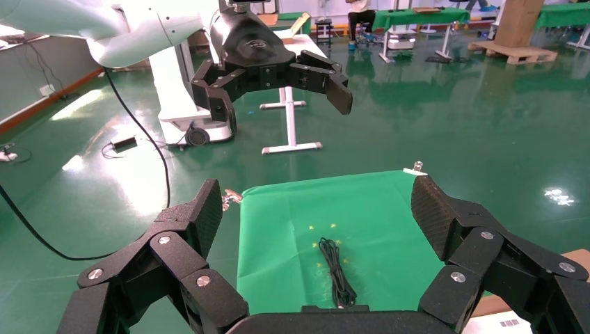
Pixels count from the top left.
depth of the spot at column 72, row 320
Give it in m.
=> 0.071 m
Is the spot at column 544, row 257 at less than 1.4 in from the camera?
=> no
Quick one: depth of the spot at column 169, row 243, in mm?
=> 98 mm
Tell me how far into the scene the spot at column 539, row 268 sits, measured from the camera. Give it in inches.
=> 3.4 in
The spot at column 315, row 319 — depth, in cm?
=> 6.7 cm
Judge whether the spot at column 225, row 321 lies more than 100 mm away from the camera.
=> no
